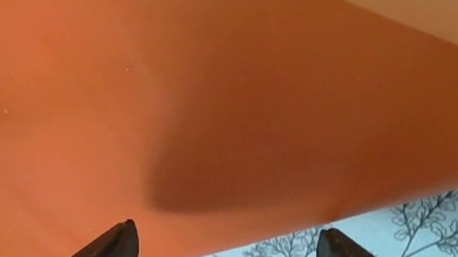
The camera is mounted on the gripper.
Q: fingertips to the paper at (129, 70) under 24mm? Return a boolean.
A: false
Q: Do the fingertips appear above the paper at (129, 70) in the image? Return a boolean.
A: false
